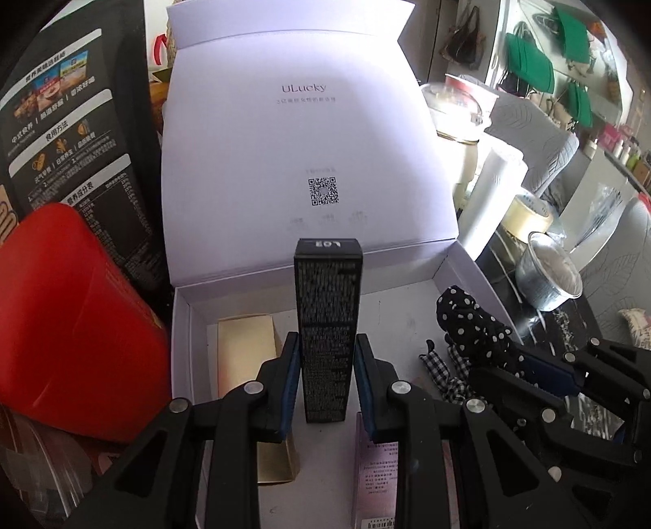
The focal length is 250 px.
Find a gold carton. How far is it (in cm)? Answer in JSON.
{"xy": [248, 346], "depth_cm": 13.5}
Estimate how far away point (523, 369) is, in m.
0.087
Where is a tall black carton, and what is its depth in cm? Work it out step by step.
Pixel: (328, 325)
Edge pixels: (298, 331), (356, 331)
Span in the image = 356 - 298 = 58 px
Real span: about 2.4 cm
Distance from the camera = focal length * real span / span in the image = 250 * 2.4 / 58 = 10.3 cm
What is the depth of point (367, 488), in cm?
10.9
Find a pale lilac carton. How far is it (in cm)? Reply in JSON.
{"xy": [376, 460], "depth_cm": 12.1}
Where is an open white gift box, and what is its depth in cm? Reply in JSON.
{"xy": [183, 325], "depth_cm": 14.1}
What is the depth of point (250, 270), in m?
0.154
